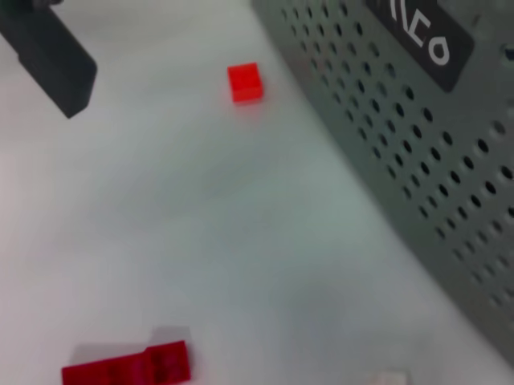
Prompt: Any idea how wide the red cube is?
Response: 16 millimeters

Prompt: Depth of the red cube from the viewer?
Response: 245 millimeters

